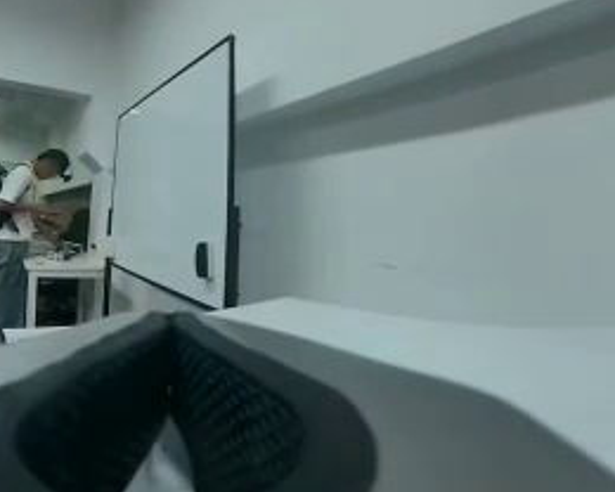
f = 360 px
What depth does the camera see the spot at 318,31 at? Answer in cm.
103 cm.
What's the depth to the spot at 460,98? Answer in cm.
Depth: 93 cm.
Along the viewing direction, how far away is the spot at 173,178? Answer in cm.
Depth: 135 cm.
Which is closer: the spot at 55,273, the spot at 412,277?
Should be the spot at 412,277.
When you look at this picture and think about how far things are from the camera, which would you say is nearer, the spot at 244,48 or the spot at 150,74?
The spot at 244,48, by the look of it.
